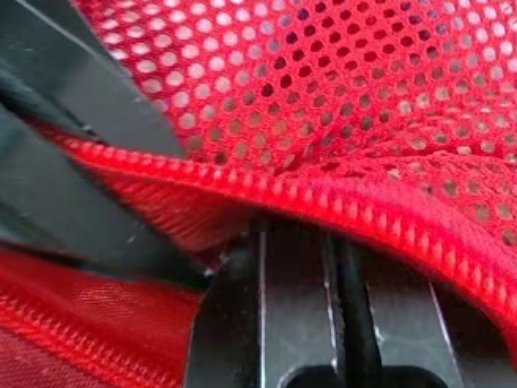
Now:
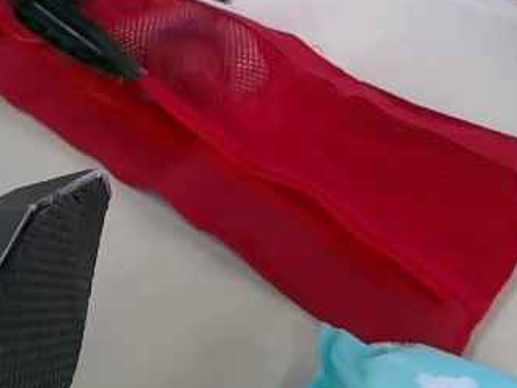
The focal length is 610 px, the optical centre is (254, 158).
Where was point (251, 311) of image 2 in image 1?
out of view
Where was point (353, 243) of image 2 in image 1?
out of view
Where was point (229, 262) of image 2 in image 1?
out of view
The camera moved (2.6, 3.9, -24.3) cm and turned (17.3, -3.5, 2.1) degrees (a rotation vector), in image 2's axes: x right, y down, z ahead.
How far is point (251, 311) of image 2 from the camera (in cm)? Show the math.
Match in image 1: out of view, so can't triangulate
Depth by eye ≈ 26.9 cm
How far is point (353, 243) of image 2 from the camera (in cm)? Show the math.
Match in image 1: out of view, so can't triangulate
Depth by eye ≈ 29.1 cm
